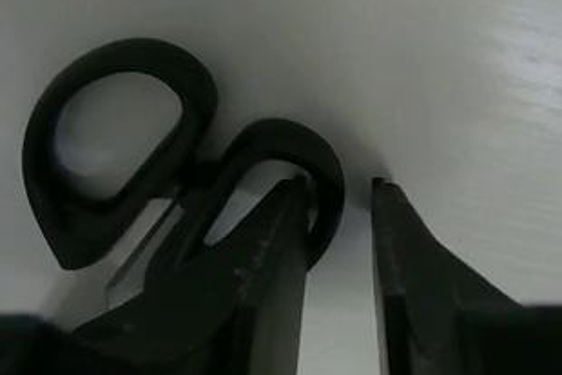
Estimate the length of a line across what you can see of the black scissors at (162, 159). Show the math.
Physical size ≈ 6.2 cm
Edges: (25, 177), (323, 140)
Apparent size = √((323 - 25)² + (177 - 140)²) = 300 px
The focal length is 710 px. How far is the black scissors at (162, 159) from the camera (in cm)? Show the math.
Distance from the camera = focal length · physical size / apparent size = 710 · 6.2 / 300 = 14.7 cm
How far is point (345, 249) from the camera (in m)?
0.16
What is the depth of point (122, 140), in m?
0.14
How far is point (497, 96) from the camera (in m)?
0.14
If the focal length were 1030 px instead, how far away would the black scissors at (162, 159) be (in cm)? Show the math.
Distance from the camera = focal length · physical size / apparent size = 1030 · 6.2 / 300 = 21.3 cm
